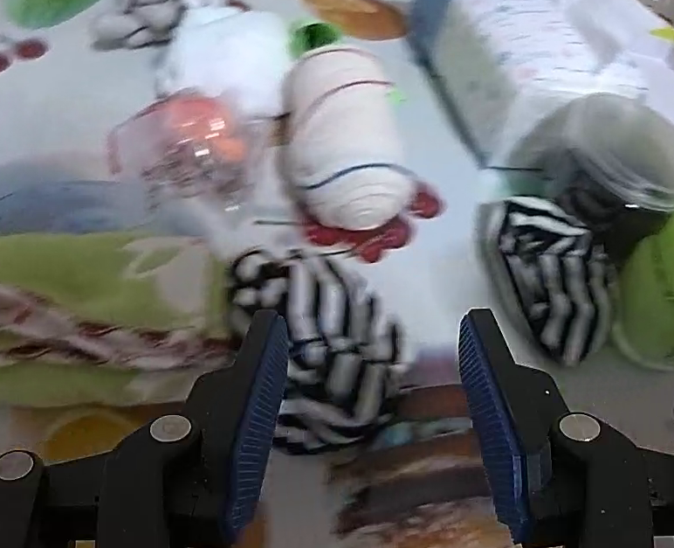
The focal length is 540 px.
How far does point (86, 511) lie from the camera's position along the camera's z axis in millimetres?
71

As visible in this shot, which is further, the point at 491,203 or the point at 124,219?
the point at 491,203

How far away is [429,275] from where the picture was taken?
0.223 meters

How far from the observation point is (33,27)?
280 mm

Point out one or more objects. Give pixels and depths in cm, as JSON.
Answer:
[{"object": "striped sock ball", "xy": [333, 362], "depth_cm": 15.9}, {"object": "folded green cloth", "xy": [58, 318], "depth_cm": 14.2}]

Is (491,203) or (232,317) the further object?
(491,203)

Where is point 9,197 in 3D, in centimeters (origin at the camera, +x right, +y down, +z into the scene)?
(-14.7, -2.8, 20.7)

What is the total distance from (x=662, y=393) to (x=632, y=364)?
20 mm

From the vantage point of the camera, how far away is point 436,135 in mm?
277

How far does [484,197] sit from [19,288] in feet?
0.680

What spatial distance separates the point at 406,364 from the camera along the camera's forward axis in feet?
0.646

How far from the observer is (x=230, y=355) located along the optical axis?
15.8 centimetres

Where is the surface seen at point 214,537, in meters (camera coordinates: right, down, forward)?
(-0.018, 0.040, 0.072)

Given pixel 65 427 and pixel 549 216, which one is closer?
pixel 65 427

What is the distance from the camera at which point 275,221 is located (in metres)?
0.226

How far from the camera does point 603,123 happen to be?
0.211 m

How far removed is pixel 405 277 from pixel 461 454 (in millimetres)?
76

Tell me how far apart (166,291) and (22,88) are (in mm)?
182
